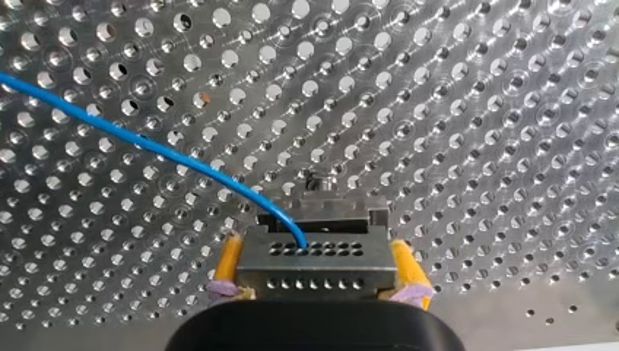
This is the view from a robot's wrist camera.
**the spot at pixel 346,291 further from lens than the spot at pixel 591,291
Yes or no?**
No

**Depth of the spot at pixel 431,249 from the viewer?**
11.4 inches

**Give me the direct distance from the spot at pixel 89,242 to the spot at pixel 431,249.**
8.8 inches

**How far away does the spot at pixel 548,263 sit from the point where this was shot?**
11.6 inches

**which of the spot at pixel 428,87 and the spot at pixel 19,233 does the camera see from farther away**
The spot at pixel 19,233

